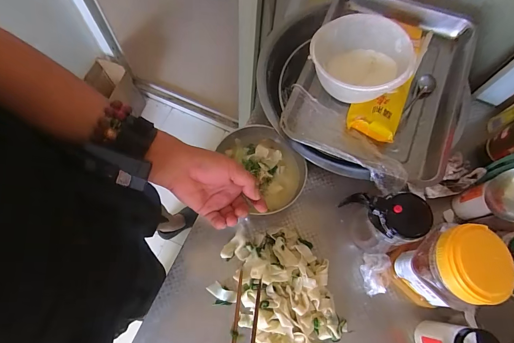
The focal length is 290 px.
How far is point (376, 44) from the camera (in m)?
0.48
